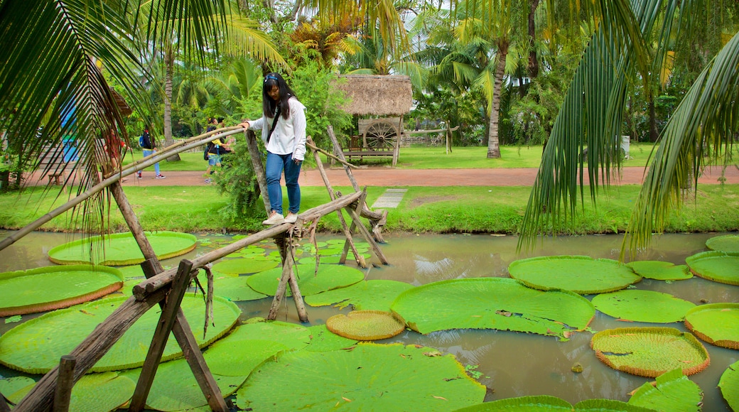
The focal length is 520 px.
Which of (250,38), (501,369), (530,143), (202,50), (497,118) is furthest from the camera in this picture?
(497,118)

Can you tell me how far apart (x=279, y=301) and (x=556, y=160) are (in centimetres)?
233

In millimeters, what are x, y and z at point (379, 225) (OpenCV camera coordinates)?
(115, 235, 6230)

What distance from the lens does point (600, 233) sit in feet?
22.5

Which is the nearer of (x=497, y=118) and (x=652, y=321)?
(x=652, y=321)

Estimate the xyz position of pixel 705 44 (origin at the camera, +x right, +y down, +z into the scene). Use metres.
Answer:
(3.56, -1.71, 5.49)

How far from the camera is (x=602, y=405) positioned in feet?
7.98

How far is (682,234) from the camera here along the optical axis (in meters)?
6.70

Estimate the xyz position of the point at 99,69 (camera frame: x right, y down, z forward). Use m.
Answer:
(-1.07, -0.54, 2.06)

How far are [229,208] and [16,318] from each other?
11.2 ft

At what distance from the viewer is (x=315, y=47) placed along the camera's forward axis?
13578 mm

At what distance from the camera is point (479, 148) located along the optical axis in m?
20.4

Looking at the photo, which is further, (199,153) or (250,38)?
(199,153)

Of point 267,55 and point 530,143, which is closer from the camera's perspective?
point 530,143

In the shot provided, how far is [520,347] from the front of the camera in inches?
143

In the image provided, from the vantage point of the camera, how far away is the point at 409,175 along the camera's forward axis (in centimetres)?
1128

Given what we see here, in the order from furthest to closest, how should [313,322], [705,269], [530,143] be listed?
[530,143] > [705,269] > [313,322]

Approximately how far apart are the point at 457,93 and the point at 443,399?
22101mm

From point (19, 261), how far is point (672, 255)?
7.64 m

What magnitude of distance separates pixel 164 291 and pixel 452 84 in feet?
73.4

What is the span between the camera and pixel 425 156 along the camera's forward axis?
1672 cm

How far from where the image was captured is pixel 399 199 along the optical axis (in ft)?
27.0

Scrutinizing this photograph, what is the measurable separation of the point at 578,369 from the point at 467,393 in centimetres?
85
